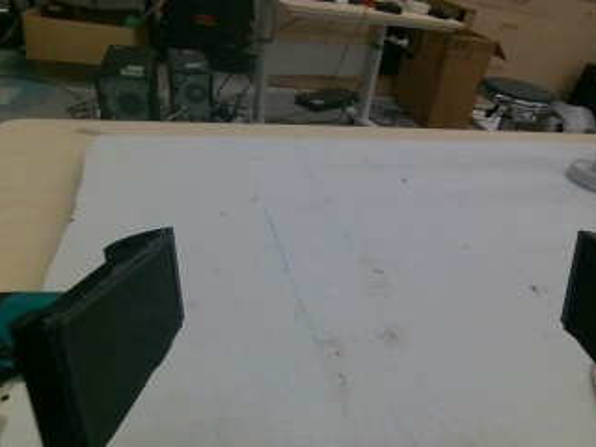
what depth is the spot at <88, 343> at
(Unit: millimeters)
Approximately 61 mm.

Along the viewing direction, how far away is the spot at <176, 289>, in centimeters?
Its depth is about 9.0 cm.

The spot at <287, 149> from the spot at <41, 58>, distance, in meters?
Around 2.429 m, point to point.

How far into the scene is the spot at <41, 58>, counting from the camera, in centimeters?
Close to 225.0 cm.

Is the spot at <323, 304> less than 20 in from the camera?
Yes

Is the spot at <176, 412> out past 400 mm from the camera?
No

